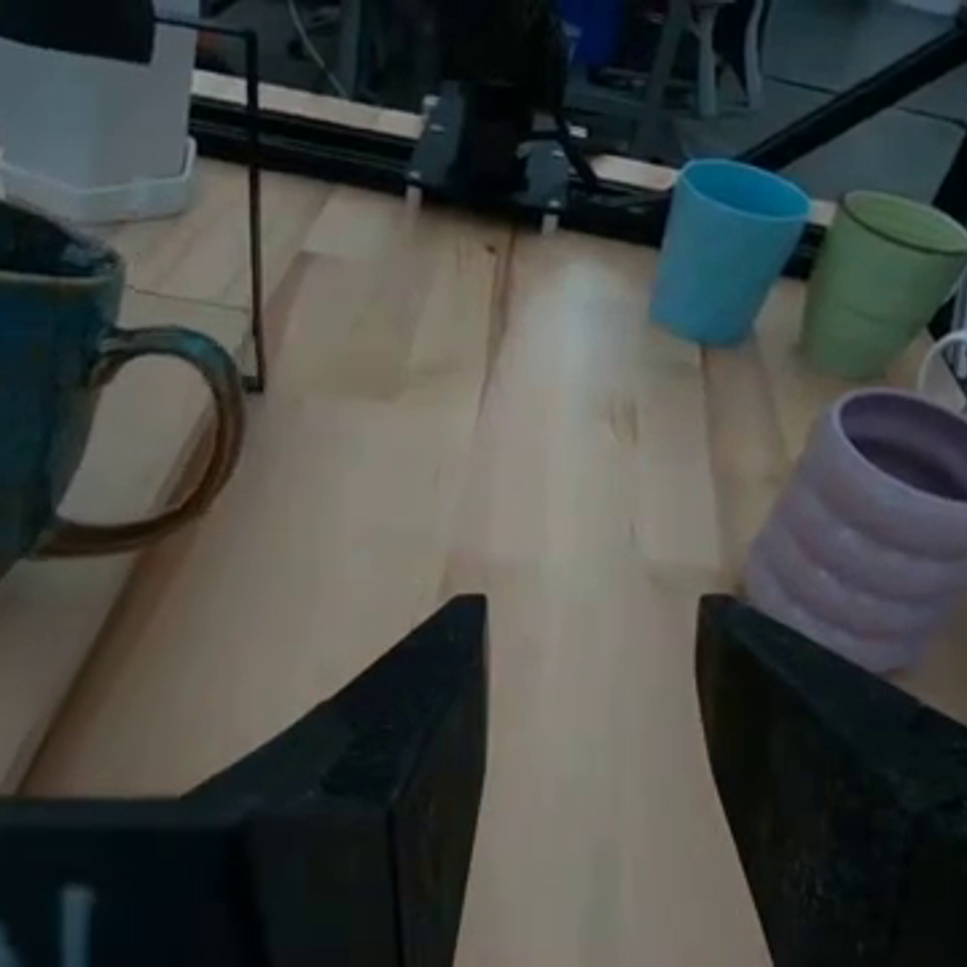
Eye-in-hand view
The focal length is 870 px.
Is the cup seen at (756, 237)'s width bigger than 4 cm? Yes.
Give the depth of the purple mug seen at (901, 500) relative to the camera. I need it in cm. Roughly 33.0 cm.
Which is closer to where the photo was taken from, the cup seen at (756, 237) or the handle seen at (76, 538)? The handle.
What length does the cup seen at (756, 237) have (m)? Roughly 0.126 m.
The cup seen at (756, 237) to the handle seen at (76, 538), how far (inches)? Roughly 17.2 in.
